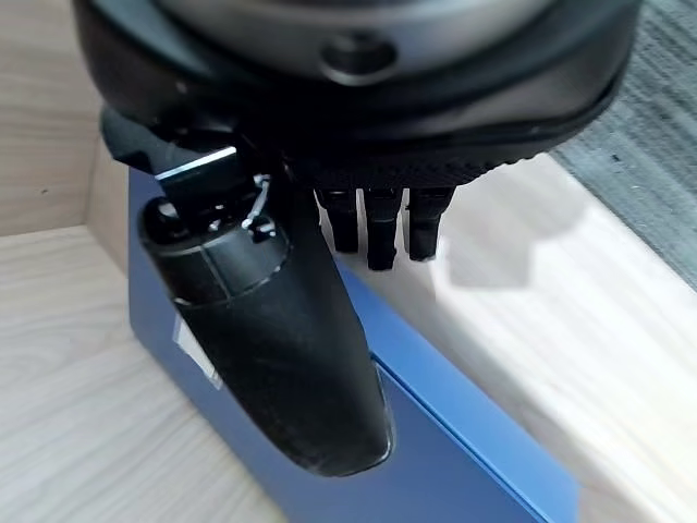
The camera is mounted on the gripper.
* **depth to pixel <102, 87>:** 48 mm
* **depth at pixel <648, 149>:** 176 mm
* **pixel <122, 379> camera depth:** 298 mm
